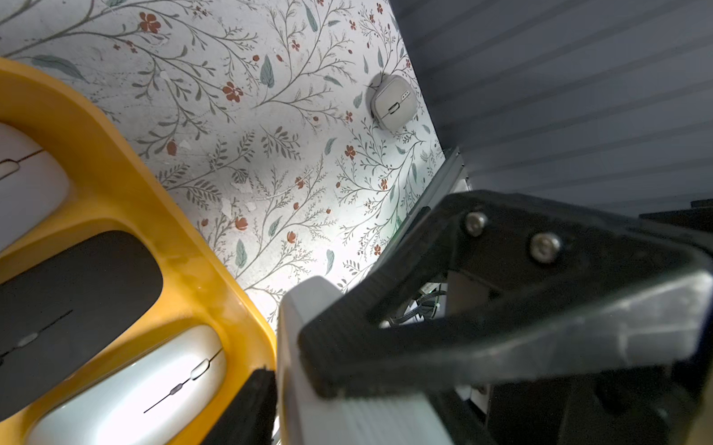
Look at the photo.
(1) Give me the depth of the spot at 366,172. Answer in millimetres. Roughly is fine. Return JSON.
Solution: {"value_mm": 408}
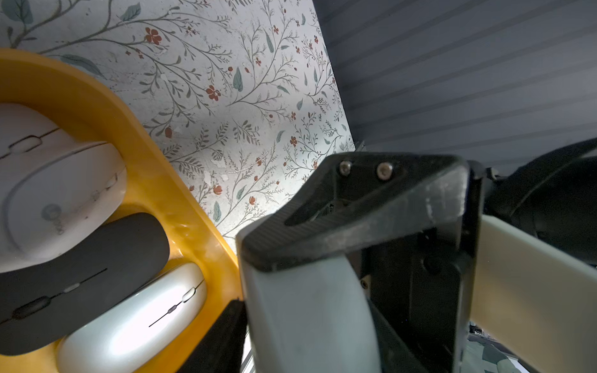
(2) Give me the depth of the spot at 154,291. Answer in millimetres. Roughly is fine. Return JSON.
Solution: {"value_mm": 184}
